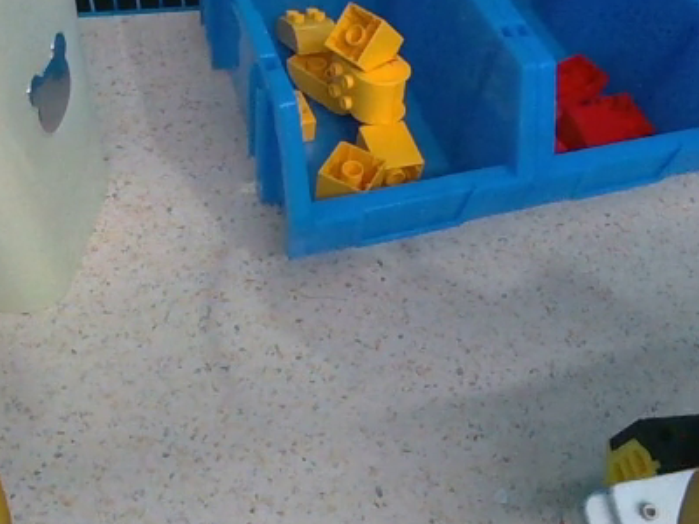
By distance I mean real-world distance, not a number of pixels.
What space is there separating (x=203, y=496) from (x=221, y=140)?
0.797 feet

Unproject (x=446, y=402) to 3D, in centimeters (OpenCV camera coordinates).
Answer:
(5.4, 7.8, 38.0)

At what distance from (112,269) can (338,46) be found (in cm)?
19.9

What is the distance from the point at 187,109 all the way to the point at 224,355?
199 mm

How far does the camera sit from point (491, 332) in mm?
409

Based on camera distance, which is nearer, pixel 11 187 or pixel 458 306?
pixel 11 187

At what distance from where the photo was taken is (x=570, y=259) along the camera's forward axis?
44.9 centimetres

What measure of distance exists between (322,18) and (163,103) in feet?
0.438

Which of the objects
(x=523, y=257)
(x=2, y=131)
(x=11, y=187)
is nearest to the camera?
(x=2, y=131)

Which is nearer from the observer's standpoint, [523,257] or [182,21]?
[523,257]

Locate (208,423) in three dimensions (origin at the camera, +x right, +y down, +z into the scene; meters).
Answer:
(-0.074, 0.085, 0.356)

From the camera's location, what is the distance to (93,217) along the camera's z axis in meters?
0.409

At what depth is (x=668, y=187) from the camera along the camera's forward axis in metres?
0.498

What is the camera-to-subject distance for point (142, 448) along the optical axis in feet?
1.128

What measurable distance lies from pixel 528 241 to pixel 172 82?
0.919 ft

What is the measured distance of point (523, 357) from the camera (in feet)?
1.320

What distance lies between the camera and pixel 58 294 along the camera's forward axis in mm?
380

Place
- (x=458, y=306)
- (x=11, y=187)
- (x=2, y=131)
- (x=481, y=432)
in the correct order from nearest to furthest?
(x=2, y=131) → (x=11, y=187) → (x=481, y=432) → (x=458, y=306)

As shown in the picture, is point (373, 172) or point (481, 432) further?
point (373, 172)

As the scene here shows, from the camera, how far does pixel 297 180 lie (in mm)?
360

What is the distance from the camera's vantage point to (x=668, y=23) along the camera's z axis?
45.8 centimetres

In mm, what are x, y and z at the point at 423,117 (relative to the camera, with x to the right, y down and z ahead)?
(54, -105, 495)

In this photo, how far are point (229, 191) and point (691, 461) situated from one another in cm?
30.3
